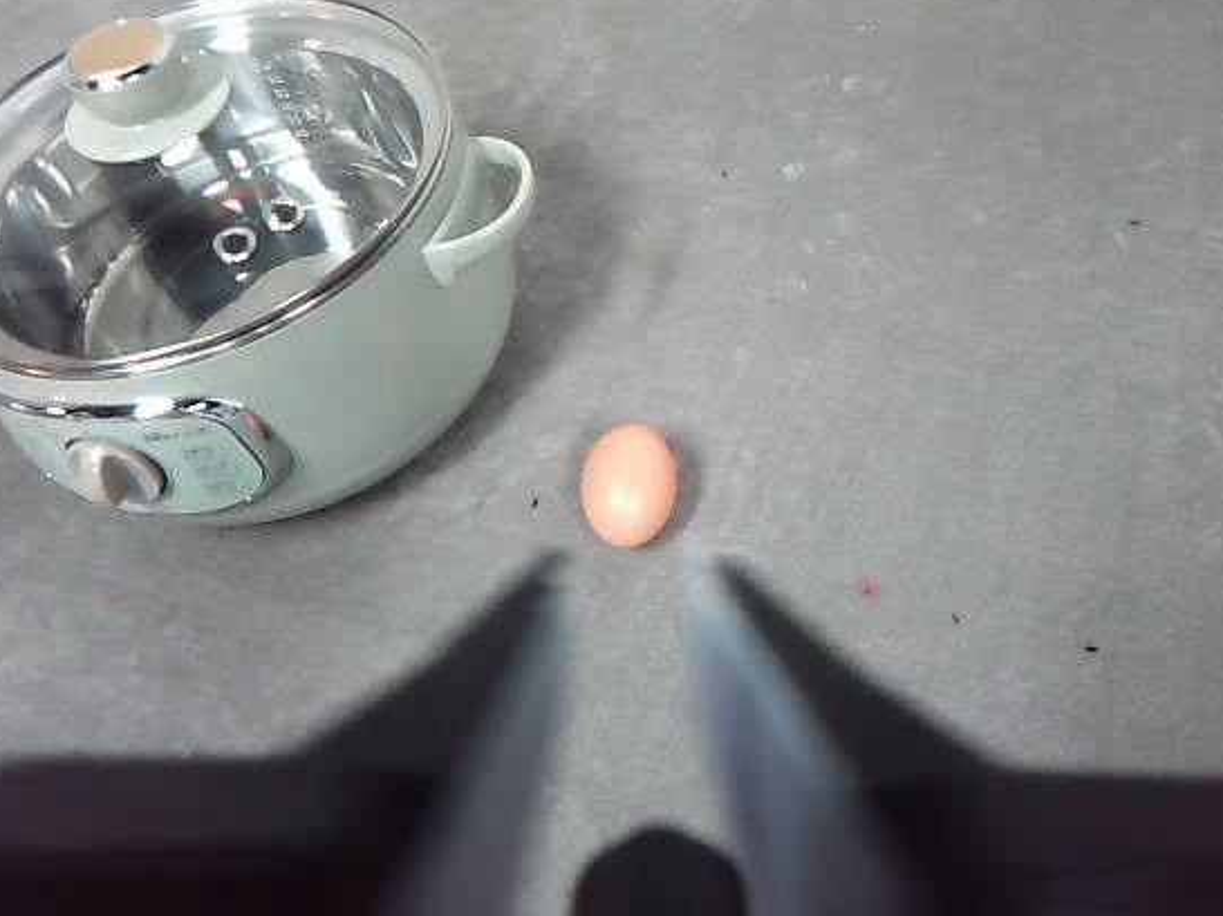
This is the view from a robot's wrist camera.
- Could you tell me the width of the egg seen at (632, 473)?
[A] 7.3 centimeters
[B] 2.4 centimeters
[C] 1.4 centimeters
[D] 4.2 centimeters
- D
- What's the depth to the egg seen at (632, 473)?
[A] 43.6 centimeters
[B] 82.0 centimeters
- A
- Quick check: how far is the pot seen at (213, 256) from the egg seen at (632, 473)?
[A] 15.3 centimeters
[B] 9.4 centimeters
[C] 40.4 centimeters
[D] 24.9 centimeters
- D
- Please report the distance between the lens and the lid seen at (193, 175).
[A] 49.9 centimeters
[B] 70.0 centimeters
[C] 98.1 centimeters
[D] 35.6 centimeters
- A
